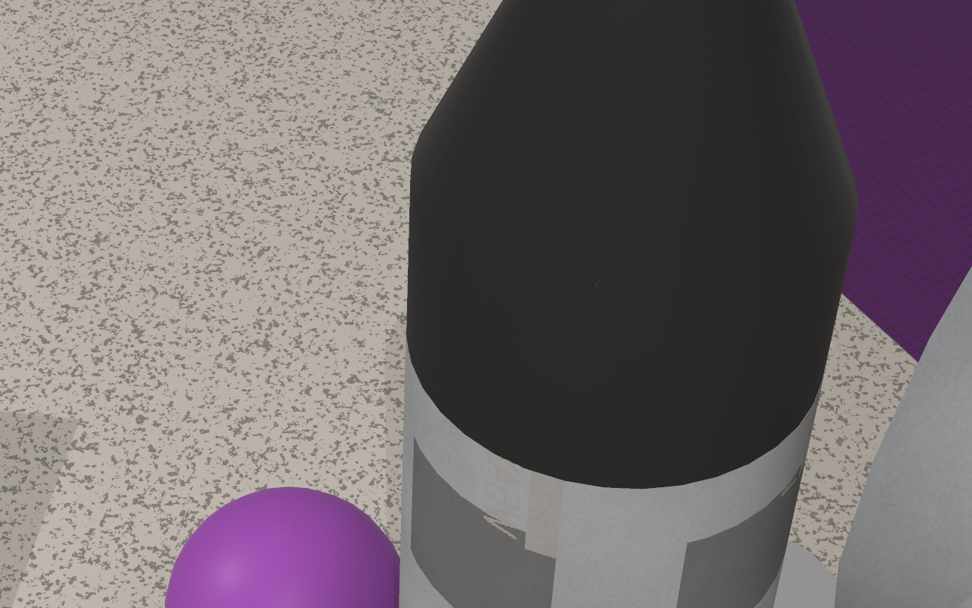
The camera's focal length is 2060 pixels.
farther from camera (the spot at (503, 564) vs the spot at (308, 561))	The spot at (308, 561).
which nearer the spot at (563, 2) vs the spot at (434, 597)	The spot at (563, 2).
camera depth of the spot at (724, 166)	0.315 meters.
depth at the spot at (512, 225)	0.323 meters.
